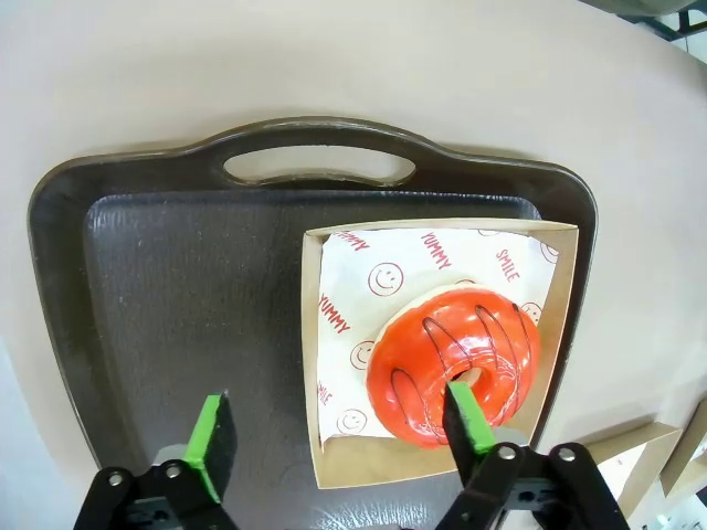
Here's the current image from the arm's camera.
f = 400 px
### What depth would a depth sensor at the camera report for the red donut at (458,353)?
0.177 m.

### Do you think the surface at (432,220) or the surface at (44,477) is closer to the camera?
The surface at (432,220).

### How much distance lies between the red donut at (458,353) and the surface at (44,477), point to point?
0.334 m.

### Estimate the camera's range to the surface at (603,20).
0.178 m.

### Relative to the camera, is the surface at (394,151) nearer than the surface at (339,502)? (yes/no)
Yes.

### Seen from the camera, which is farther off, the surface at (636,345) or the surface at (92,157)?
The surface at (636,345).

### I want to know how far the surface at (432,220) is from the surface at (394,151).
0.039 m.

